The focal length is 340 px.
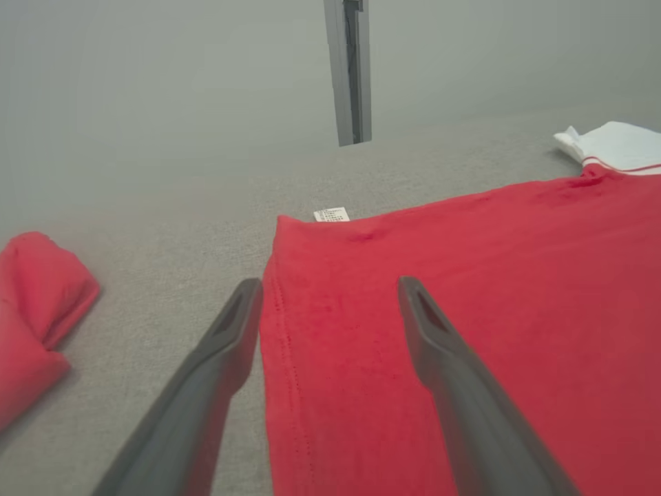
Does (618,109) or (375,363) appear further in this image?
(618,109)

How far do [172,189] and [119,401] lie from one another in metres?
0.249

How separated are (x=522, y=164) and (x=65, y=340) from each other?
369mm

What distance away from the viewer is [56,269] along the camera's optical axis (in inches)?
8.77

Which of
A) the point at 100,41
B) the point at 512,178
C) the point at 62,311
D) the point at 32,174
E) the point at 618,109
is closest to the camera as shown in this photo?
the point at 62,311

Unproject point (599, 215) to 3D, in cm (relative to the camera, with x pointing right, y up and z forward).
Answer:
(18.3, 2.2, 22.3)

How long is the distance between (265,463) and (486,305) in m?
0.134

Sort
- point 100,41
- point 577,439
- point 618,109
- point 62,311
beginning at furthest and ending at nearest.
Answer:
point 100,41
point 618,109
point 62,311
point 577,439

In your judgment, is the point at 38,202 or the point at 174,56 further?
the point at 38,202

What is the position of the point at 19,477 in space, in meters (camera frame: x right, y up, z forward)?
(-0.144, -0.106, 0.145)

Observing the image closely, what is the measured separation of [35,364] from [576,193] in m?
0.352

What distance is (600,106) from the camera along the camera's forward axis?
41.2 centimetres

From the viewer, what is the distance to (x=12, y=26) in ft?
1.575

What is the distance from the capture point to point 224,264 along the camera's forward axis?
238mm

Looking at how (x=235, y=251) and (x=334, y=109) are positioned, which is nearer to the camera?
(x=235, y=251)

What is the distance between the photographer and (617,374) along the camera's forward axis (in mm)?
146

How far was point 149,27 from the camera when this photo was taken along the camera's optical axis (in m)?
0.516

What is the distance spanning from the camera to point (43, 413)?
0.167 m

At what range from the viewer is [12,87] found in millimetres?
524

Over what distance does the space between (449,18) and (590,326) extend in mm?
609

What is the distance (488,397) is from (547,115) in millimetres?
450

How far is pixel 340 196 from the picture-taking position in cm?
29.2

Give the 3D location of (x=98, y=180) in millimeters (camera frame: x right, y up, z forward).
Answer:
(-436, 128, 639)
